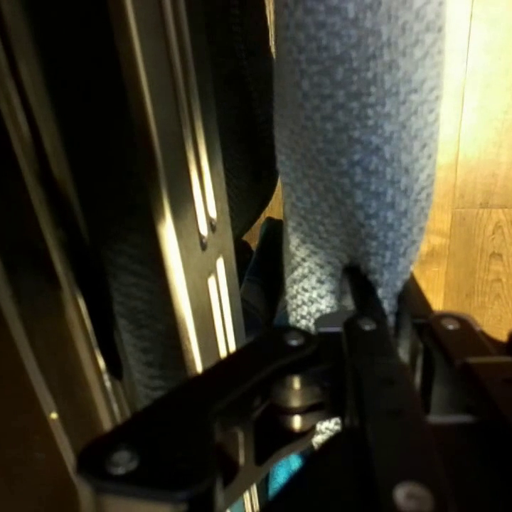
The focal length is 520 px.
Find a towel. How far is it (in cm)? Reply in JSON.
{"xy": [359, 128], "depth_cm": 14.1}
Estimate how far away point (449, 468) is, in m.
0.085
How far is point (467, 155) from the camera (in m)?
1.006
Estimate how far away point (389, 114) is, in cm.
14.0
